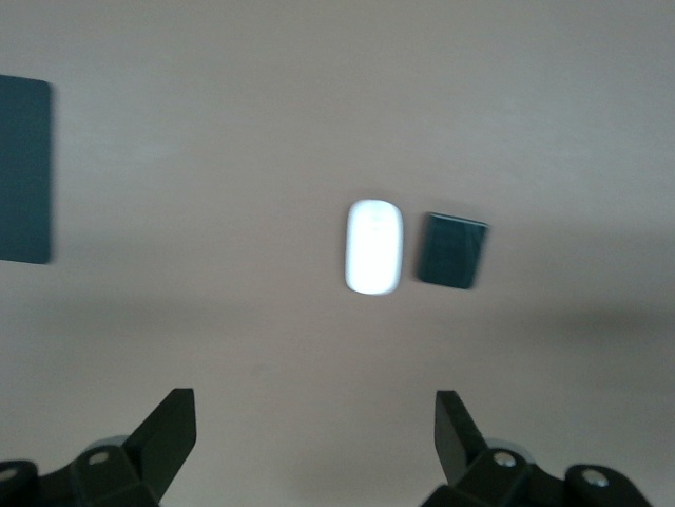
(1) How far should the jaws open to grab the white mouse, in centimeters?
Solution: 6.4
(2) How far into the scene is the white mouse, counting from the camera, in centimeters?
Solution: 47.0
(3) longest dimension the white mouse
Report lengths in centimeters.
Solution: 11.2
